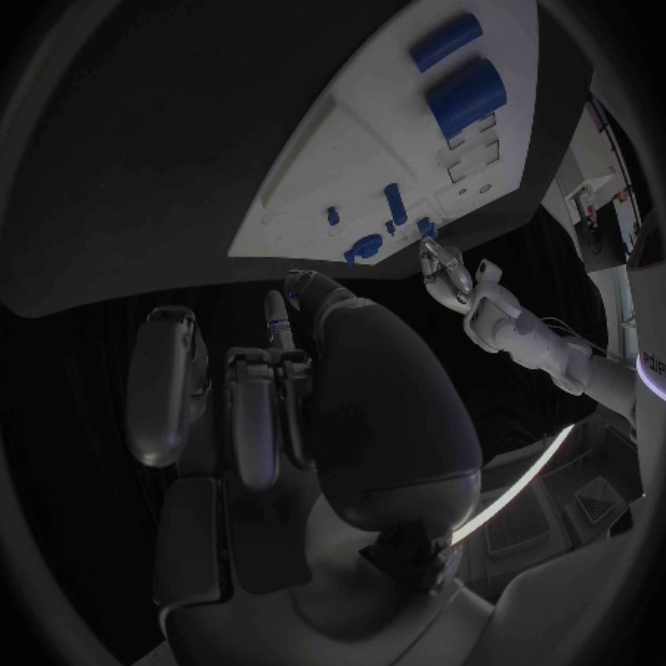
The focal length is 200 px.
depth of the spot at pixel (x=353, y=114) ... 4.4 in
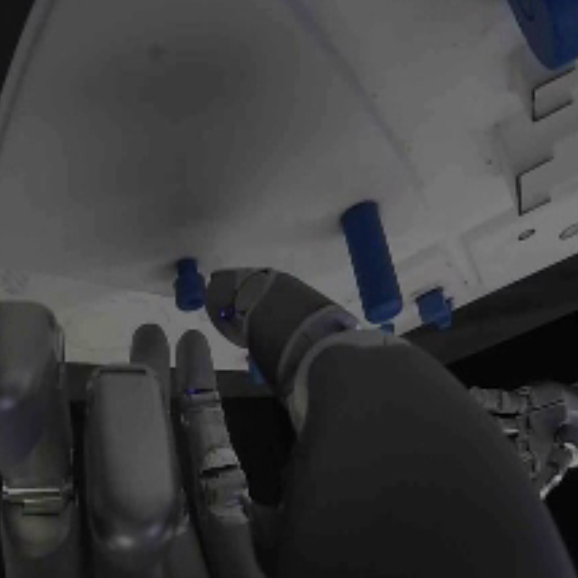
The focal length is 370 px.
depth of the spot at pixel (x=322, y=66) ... 3.5 in
